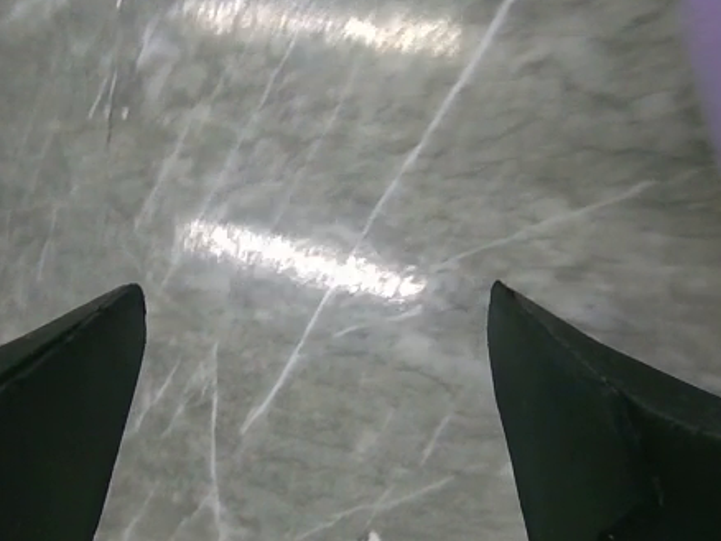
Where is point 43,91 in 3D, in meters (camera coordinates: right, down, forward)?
(-0.171, -0.096, 0.335)

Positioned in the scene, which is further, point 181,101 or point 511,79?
point 181,101

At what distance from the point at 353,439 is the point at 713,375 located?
0.16 m

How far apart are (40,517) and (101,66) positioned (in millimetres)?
276

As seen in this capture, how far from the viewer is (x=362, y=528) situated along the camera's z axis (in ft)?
1.07

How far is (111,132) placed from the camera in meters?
0.33

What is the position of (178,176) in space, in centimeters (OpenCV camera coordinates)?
(-9.1, -4.7, 31.8)

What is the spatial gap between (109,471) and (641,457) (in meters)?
0.10

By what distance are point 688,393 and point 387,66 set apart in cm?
21.4

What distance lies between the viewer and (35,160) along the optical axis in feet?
1.13

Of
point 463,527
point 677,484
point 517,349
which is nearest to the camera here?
point 677,484

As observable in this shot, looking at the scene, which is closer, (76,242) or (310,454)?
(310,454)

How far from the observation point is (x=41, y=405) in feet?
0.32

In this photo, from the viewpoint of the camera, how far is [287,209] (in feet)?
0.99

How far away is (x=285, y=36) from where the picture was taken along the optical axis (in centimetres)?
28.5

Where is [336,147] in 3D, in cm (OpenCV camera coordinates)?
(-1.1, -5.6, 28.8)

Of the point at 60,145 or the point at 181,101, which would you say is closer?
the point at 181,101

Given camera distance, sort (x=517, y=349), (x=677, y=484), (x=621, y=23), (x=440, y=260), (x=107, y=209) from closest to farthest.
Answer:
(x=677, y=484) < (x=517, y=349) < (x=621, y=23) < (x=440, y=260) < (x=107, y=209)

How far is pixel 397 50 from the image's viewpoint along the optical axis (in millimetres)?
271

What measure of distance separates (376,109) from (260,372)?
14.2cm

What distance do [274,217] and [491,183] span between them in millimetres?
102

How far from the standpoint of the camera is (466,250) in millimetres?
279

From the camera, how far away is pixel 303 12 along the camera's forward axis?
28.0 centimetres
